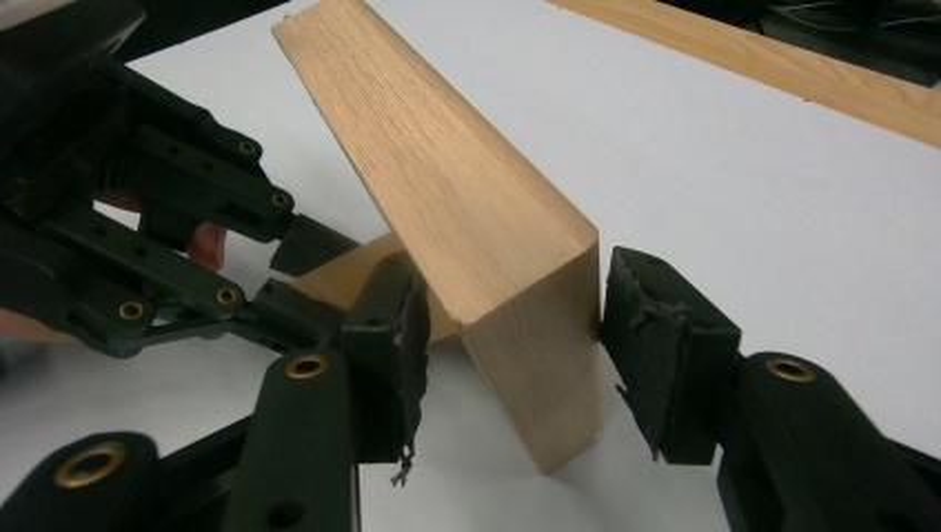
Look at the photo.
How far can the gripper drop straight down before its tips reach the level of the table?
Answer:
8.8 cm
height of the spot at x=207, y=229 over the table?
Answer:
6.2 cm
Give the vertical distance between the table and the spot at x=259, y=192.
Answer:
7.5 cm
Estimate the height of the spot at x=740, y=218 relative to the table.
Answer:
0.0 cm
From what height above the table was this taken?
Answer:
18.0 cm
